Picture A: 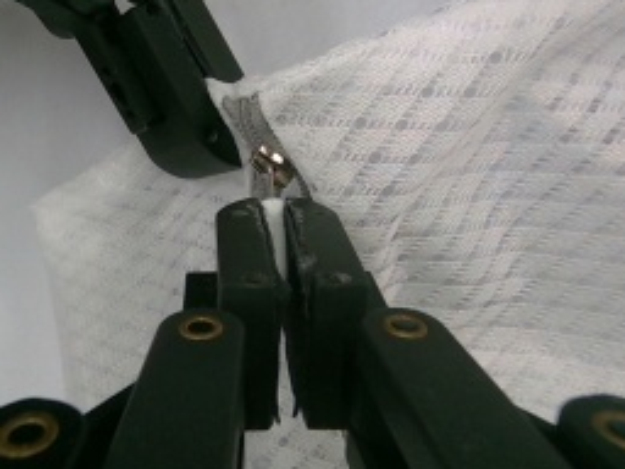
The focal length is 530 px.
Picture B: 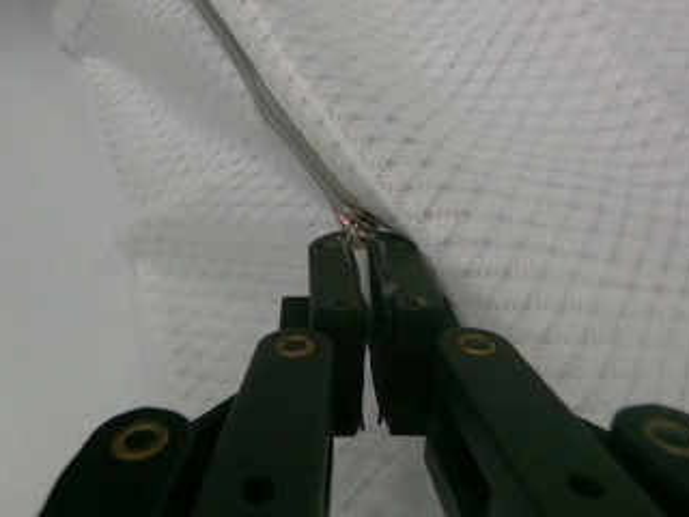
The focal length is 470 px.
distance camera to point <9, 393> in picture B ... 16 centimeters.
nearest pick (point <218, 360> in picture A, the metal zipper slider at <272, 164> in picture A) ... Point <218, 360> in picture A.
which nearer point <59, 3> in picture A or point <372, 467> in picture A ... Point <372, 467> in picture A.
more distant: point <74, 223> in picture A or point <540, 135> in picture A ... Point <74, 223> in picture A.
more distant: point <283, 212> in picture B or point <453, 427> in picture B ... Point <283, 212> in picture B.
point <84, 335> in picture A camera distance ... 15 centimeters.
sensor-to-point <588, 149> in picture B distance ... 13 centimeters.
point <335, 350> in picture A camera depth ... 8 centimeters.
